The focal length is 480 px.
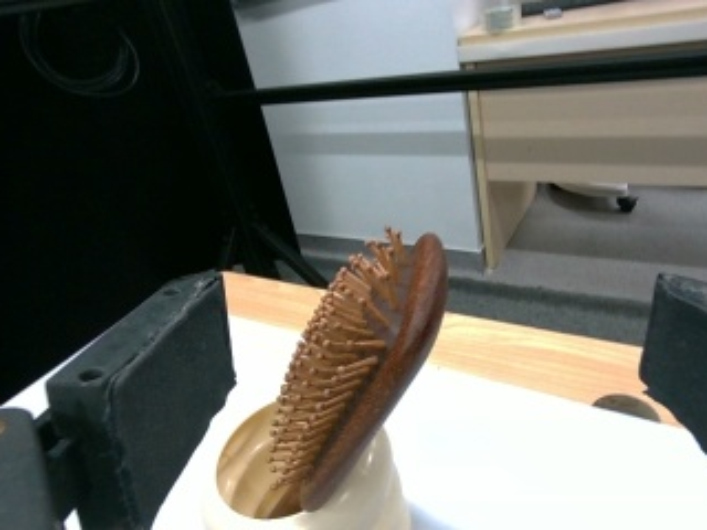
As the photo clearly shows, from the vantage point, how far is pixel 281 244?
155.2 centimetres

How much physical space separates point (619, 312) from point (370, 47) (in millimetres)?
1023

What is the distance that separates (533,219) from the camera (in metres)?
1.788

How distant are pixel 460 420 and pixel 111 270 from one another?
1386 mm

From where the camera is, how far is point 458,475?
12.71 inches

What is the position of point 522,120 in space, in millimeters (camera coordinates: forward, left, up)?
(1272, -462, 395)

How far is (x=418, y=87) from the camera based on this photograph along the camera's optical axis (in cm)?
103.6

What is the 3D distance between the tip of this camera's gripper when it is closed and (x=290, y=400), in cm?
11.2

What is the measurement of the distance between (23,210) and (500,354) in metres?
1.305

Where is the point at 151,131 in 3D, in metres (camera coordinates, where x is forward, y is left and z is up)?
(1.483, 0.600, 0.400)

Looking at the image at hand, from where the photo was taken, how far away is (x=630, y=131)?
114.5 centimetres

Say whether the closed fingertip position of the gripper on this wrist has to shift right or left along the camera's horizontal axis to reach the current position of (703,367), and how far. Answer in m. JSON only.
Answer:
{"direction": "right", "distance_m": 0.040}

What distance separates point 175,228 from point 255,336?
47.49 inches

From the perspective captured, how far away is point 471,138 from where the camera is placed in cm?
135.7

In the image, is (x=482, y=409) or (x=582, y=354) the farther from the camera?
(x=582, y=354)

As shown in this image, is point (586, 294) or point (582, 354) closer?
point (582, 354)

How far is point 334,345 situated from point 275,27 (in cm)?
153.3

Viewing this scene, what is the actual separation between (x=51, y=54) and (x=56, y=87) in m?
0.080

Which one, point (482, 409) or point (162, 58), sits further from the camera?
point (162, 58)

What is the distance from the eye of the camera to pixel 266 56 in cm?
155.8

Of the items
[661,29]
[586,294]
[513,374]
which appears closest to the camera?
[513,374]

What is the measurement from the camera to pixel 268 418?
285 mm

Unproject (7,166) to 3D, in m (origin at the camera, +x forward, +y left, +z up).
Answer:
(1.241, 0.843, 0.241)

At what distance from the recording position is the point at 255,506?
25.5cm

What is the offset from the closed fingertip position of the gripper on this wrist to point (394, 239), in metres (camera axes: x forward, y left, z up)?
(0.084, 0.001, 0.017)

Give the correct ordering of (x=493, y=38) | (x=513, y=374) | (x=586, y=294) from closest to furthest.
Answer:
(x=513, y=374), (x=493, y=38), (x=586, y=294)

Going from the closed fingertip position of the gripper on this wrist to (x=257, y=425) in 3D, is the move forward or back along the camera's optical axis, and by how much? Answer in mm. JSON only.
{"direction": "forward", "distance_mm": 171}
